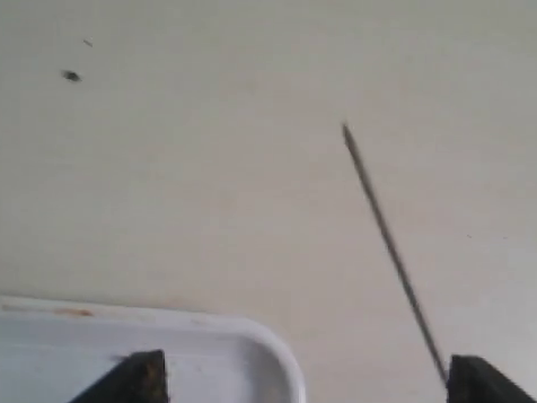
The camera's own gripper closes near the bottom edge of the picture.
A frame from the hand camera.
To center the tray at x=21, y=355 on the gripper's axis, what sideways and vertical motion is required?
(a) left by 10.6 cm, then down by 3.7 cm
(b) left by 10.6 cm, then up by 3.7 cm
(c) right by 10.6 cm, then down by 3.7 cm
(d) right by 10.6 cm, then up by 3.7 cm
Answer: (a) left by 10.6 cm, then down by 3.7 cm
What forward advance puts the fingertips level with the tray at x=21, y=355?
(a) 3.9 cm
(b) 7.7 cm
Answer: (b) 7.7 cm
